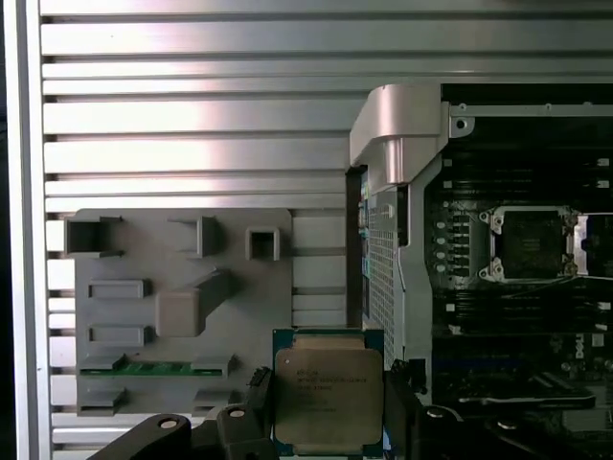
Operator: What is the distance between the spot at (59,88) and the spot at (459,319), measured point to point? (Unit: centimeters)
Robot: It's about 45.9 centimeters.
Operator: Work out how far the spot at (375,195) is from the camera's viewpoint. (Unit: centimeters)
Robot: 29.9 centimeters.
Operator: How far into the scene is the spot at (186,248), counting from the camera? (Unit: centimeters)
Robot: Somewhere near 37.7 centimeters.
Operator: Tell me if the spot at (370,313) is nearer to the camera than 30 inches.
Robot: yep
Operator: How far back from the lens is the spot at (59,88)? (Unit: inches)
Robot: Its depth is about 15.0 inches.
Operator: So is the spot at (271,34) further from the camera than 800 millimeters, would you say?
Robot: nope
